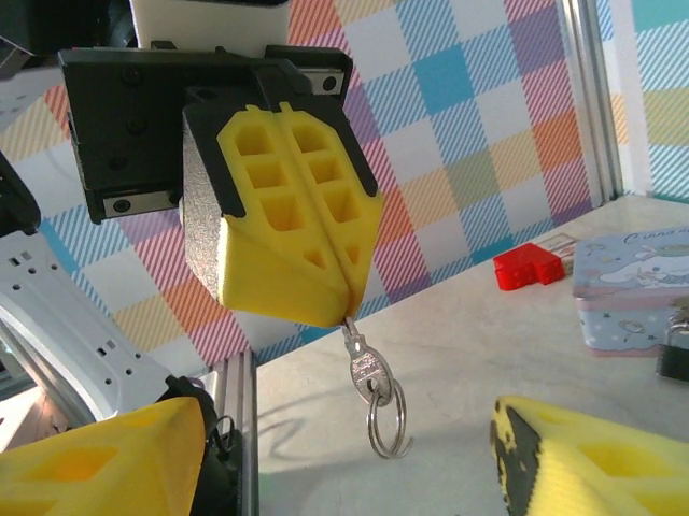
How far is the dark-bodied padlock seen at (675, 355) from where the fingertips are?
Distance is 412 mm.
How far to the side of the end effector does the key seen at (362, 366) lie?
It comes to 4 mm right.
Relative to the TCP, is the pastel tin seen at (624, 285) off to the right? (Y/N)
Y.
How far does the arm still need to advance before the fingertips are even with the pastel tin seen at (624, 285)?
286 mm along the approach axis.
Compute the distance along the gripper's forward axis from the finger tips to the key seen at (362, 366).
21 mm.
